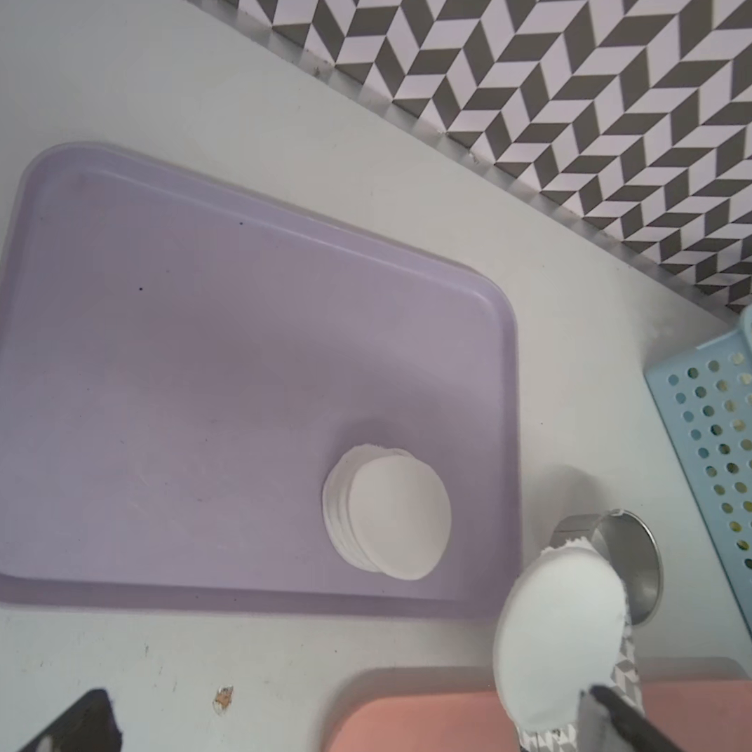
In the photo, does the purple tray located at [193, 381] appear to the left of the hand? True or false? True
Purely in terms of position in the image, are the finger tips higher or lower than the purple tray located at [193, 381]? The finger tips are lower in the image.
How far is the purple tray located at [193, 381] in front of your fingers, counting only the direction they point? 7.8in along the approach axis.
